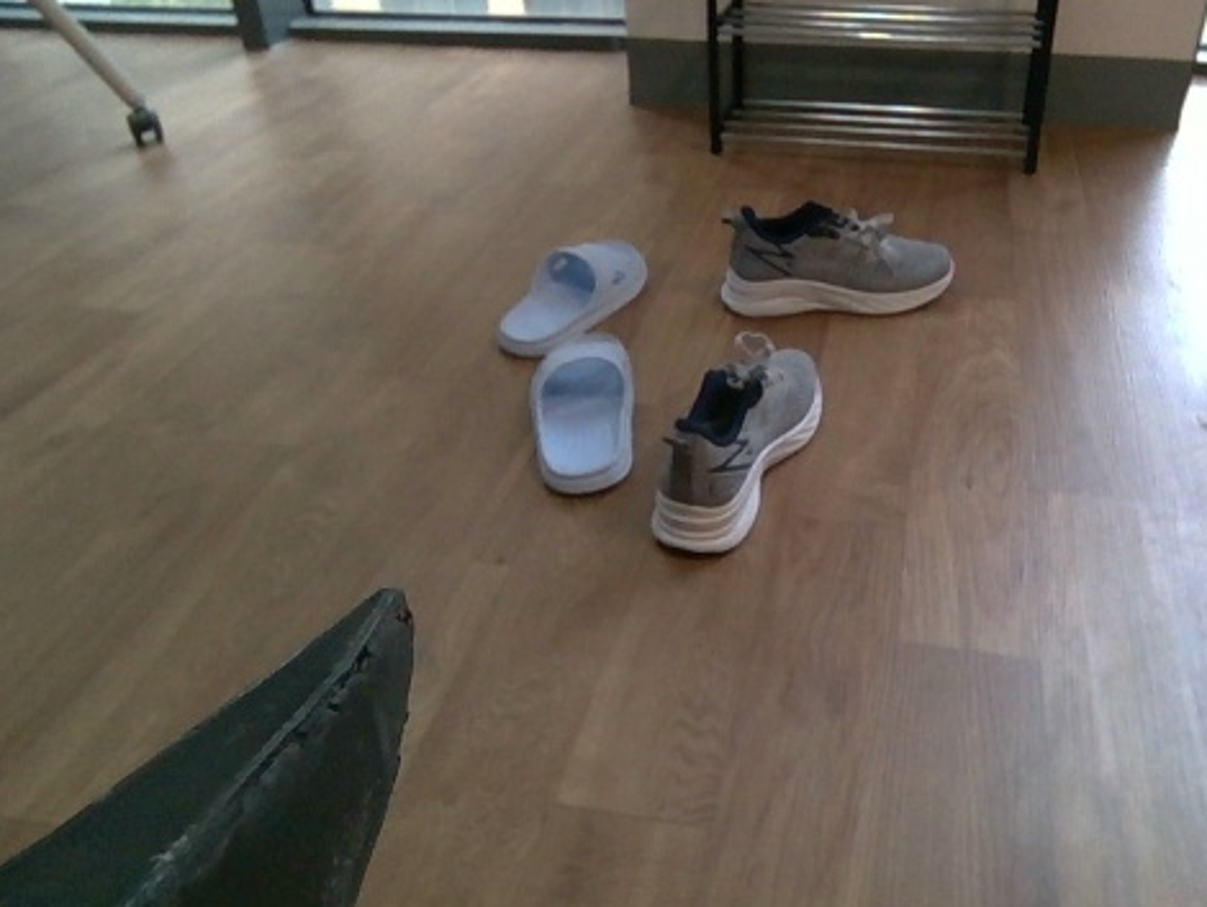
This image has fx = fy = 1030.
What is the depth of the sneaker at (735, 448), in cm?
88.1
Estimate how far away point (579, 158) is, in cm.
161.8
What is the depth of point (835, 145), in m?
1.674
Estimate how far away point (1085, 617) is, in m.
0.781
